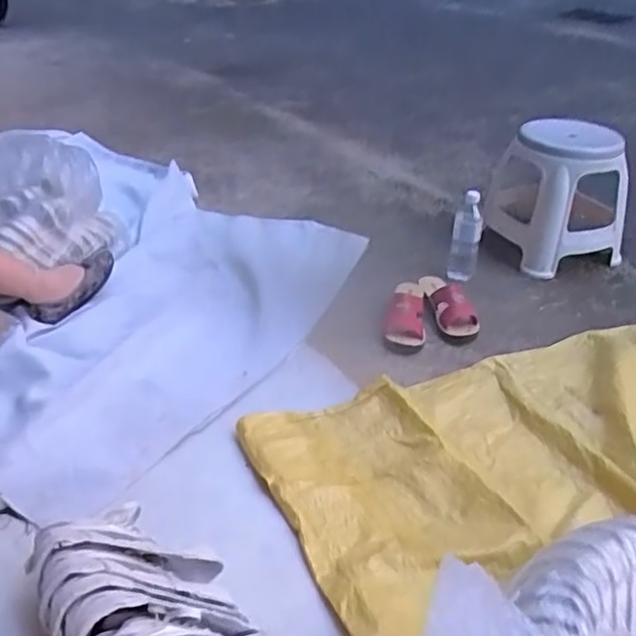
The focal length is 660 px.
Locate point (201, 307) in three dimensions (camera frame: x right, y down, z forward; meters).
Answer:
(-0.243, -0.022, 1.387)

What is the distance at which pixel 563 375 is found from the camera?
1.287 meters

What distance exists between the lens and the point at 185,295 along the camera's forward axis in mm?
1452

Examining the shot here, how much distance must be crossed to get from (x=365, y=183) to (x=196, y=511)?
1265 mm

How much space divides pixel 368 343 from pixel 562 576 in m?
0.645

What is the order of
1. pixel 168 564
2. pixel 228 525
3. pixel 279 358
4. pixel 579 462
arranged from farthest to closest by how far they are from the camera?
pixel 279 358
pixel 579 462
pixel 228 525
pixel 168 564

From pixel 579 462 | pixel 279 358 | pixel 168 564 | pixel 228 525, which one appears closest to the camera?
pixel 168 564

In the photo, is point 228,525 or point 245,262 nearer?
point 228,525

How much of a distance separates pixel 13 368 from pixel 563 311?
1.159 metres

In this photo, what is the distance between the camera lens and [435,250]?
1760 millimetres

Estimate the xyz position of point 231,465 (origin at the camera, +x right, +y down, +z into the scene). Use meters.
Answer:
(-0.140, 0.239, 1.075)

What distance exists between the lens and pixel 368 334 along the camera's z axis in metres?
1.319

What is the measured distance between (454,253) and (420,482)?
714mm

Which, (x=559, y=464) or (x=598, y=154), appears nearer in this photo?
(x=559, y=464)

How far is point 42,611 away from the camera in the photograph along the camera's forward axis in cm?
76.3

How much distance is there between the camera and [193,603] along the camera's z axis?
29.99 inches

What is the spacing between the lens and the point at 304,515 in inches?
38.55

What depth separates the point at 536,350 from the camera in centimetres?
136.5

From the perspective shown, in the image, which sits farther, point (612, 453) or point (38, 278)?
point (38, 278)

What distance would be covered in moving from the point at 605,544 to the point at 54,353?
1.020 meters

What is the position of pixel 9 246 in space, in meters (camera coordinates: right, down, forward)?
(-0.635, -0.148, 1.365)

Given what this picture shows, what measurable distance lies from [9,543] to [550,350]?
41.03 inches

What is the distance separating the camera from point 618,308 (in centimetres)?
152.3
